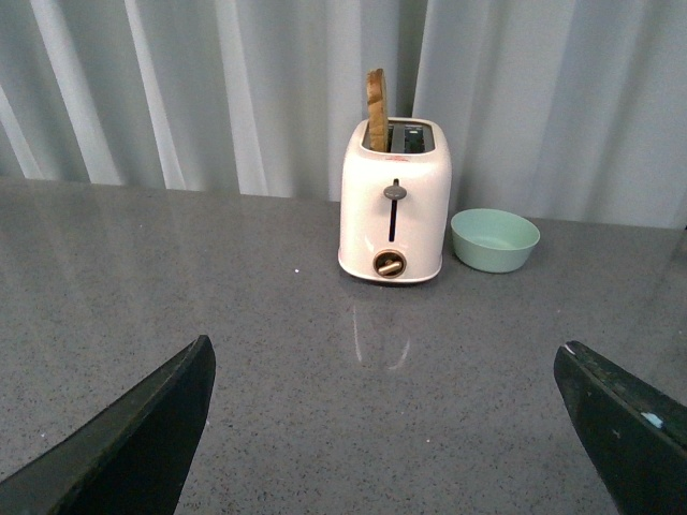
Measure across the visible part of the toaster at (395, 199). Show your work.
True span ≈ 12.2 cm
Edges: (342, 196), (448, 203)
Apparent span = √((448 − 342)² + (203 − 196)²) = 106 px
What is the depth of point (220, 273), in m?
0.576
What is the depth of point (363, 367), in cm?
42.7
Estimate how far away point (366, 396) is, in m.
0.396
